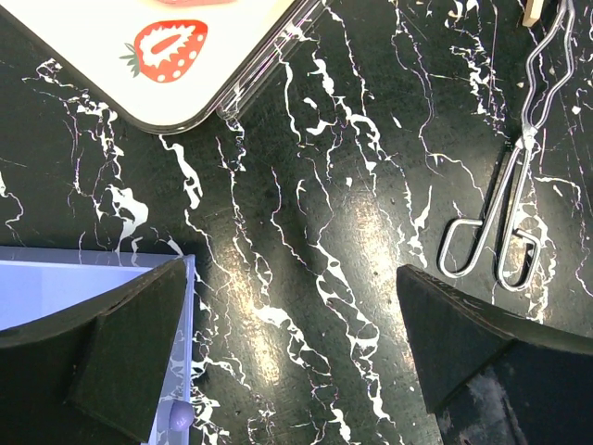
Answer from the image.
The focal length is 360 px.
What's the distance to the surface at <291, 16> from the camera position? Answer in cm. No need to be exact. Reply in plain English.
The surface at <291, 16> sits 27cm from the camera.
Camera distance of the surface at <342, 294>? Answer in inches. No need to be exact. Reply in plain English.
The z-distance from the camera to the surface at <342, 294> is 11in.
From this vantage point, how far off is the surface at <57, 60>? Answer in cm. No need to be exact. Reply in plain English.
From the lens, the surface at <57, 60> is about 26cm away.
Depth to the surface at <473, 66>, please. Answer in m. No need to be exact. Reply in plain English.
Relative to the camera, the surface at <473, 66> sits at a depth of 0.28m.
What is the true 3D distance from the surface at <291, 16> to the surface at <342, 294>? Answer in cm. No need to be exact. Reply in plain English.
The vector from the surface at <291, 16> to the surface at <342, 294> has a length of 22cm.
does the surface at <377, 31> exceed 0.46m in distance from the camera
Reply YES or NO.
NO.
